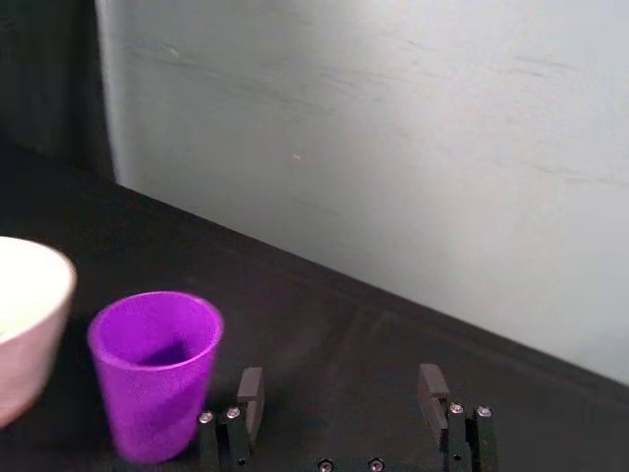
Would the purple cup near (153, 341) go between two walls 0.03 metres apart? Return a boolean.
false
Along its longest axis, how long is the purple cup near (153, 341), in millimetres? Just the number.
97
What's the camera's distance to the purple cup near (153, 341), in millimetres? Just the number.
244
